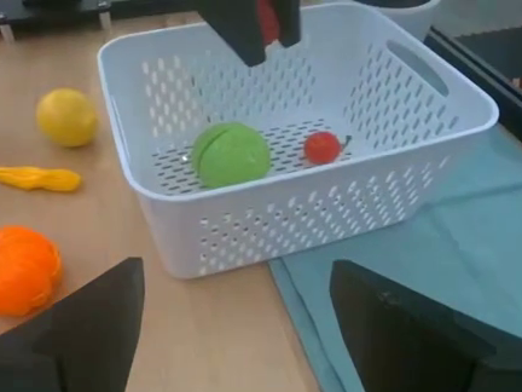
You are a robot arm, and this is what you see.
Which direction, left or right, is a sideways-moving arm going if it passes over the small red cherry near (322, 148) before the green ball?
left
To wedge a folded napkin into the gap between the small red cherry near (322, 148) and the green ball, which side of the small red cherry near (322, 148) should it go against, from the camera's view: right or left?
left
